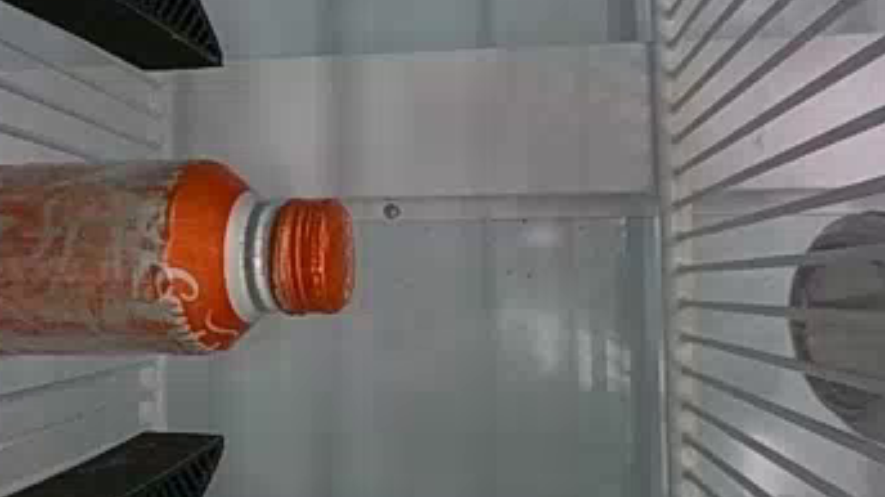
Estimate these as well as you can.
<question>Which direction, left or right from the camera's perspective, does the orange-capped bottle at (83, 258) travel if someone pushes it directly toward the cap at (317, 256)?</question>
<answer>right</answer>
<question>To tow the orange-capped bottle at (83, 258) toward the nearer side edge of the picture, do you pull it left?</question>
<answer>yes</answer>
